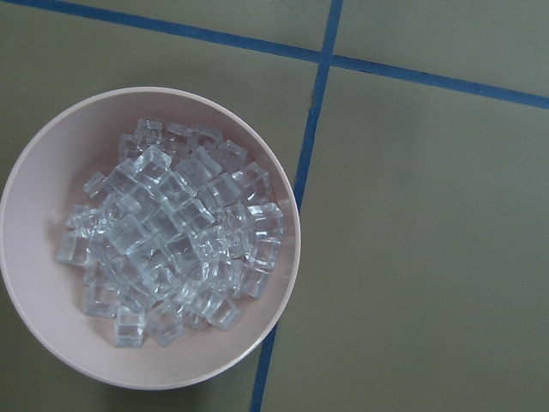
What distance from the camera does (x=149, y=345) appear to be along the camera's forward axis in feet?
1.02

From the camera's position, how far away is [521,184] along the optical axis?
355 mm

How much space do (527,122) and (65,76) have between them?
0.41 metres

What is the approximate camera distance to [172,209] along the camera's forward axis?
0.30 metres

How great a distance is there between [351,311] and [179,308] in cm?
15.3

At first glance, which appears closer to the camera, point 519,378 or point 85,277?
point 85,277

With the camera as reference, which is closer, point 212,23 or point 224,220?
point 224,220

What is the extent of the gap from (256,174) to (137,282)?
4.89 inches

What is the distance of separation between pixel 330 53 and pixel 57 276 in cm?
29.1

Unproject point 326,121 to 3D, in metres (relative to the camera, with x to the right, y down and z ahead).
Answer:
(0.045, -0.074, 0.353)

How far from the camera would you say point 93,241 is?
30.7 cm

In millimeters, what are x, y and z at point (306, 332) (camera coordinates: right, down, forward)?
(28, 116, 361)

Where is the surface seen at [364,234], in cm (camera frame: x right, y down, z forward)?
(8.1, 2.7, 35.7)

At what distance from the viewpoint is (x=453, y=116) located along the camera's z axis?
1.159 ft

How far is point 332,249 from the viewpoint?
35.8 centimetres

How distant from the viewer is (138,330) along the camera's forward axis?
310 mm

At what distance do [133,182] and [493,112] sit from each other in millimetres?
313

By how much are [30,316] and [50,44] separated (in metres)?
0.24

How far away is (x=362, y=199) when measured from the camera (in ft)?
1.17

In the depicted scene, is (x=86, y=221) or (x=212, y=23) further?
(x=212, y=23)

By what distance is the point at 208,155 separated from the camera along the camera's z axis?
29.9cm
